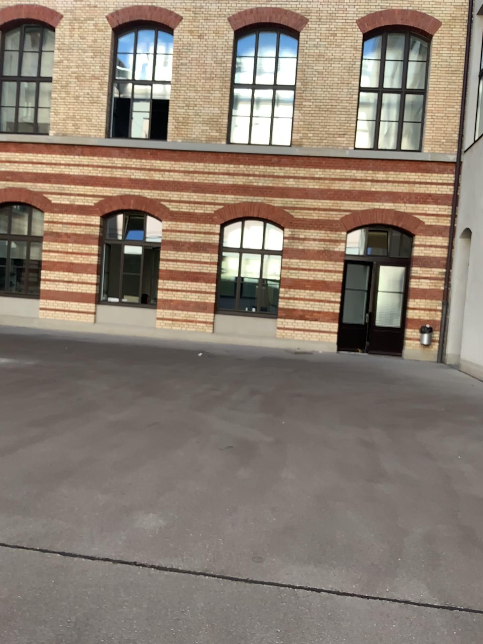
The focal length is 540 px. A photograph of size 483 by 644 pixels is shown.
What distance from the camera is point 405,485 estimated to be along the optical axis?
4055mm

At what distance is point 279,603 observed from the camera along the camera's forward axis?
92.1 inches

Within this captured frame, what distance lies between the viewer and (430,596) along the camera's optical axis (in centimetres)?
248

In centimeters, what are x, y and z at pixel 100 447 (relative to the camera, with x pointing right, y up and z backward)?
(-117, -105, -445)

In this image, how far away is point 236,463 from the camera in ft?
14.1

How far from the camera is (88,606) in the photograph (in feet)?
7.23

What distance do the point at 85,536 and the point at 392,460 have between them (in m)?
2.82

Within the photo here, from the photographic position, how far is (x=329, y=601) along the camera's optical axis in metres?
2.38

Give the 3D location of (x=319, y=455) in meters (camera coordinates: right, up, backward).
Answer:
(0.66, -1.16, -4.64)

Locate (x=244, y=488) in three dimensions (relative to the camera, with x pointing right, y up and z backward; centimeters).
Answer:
(1, -116, -373)

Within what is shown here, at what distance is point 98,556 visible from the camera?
259 cm

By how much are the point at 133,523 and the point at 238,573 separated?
2.46 ft

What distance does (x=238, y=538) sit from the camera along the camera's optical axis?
2.93 metres

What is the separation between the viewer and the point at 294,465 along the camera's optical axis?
433 cm
